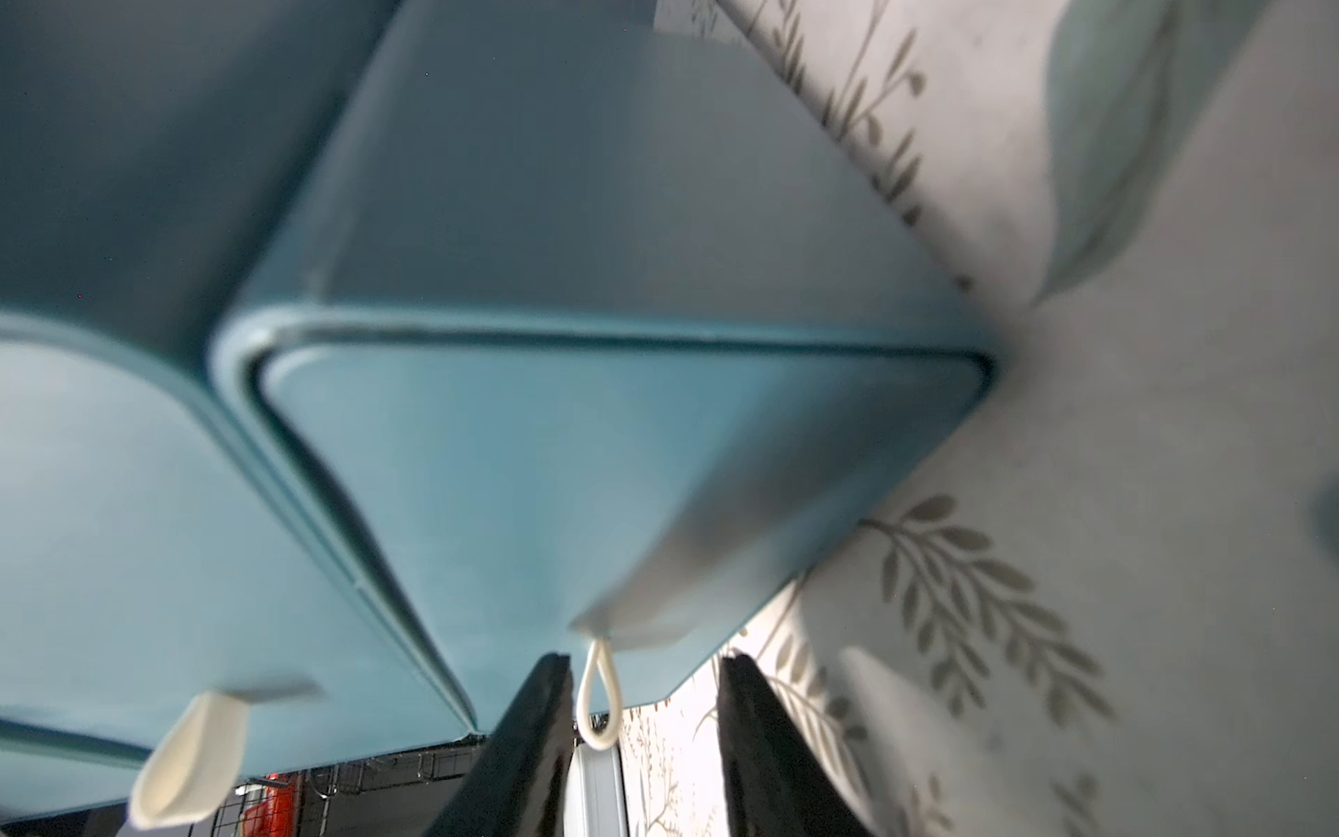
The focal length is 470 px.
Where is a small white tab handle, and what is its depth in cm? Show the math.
Location: (188, 774)
Edge pixels: (159, 744), (230, 791)
Span in pixels = sqrt((230 - 159)^2 + (791 - 744)^2) = 85 px
Physical span: about 1.5 cm
Depth = focal length * physical span / span in pixels = 470 * 1.5 / 85 = 8.3 cm
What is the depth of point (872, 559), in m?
0.079
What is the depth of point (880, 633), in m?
0.077
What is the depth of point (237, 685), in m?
0.088
